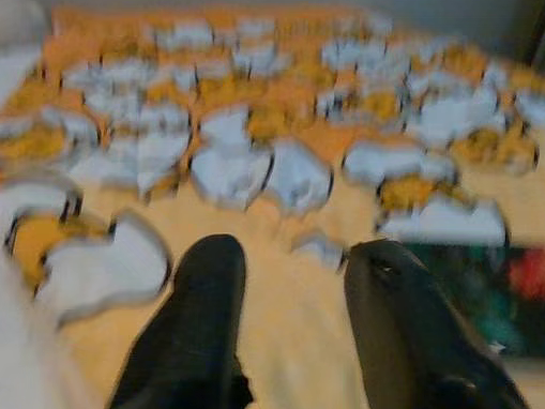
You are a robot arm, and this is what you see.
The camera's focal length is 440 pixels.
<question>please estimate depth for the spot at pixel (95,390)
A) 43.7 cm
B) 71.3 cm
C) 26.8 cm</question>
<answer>C) 26.8 cm</answer>
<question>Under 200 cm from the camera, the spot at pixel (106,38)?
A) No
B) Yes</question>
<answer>B) Yes</answer>
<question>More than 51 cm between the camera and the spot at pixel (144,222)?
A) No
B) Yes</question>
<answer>A) No</answer>
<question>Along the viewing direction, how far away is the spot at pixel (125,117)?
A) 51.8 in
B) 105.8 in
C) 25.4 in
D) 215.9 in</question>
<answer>C) 25.4 in</answer>
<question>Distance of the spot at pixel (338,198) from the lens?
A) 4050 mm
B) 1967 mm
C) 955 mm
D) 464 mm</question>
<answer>D) 464 mm</answer>
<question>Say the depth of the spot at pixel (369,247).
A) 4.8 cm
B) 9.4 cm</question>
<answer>B) 9.4 cm</answer>
